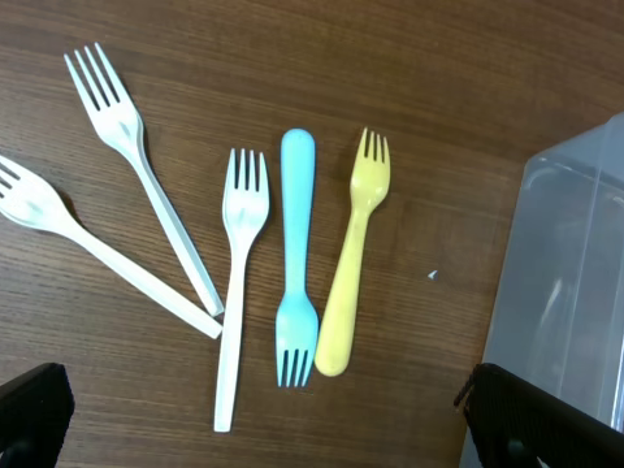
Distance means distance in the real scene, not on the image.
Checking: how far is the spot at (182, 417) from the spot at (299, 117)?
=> 197 millimeters
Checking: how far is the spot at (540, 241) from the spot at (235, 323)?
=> 218 millimeters
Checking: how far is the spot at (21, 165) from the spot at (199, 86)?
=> 116 millimeters
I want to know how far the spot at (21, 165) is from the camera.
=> 227 millimeters
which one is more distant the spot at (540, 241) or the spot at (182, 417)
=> the spot at (540, 241)
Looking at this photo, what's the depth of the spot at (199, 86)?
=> 263 millimeters
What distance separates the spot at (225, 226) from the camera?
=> 247 millimeters
